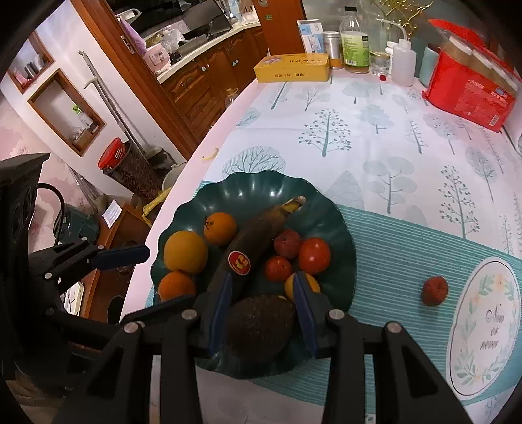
Comparing how far the dark avocado and the brown banana are from the camera, the farther is the brown banana.
Between the dark avocado at pixel (261, 322) and the lychee at pixel (287, 243), the distance is 3.2 in.
The distance separating the dark green scalloped plate at pixel (247, 189) and the teal striped mat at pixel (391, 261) is roughly 7.7 in.
